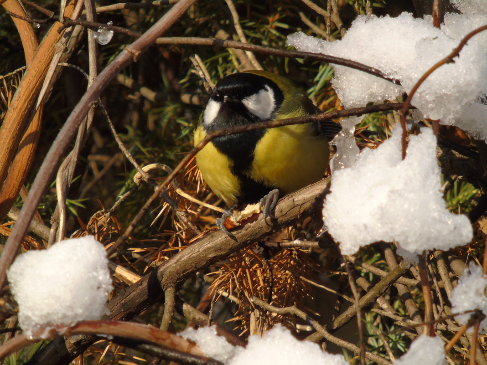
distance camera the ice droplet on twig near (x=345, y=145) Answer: Depth: 321 millimeters.
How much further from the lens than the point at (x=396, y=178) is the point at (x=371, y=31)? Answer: Roughly 52 millimeters farther from the camera.
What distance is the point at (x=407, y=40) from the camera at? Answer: About 314 millimeters.
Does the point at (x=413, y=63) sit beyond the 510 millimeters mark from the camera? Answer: no
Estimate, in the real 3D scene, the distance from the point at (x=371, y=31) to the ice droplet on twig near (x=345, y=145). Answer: 54 millimeters or so.
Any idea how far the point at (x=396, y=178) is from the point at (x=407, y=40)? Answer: I'd say 73 millimeters.
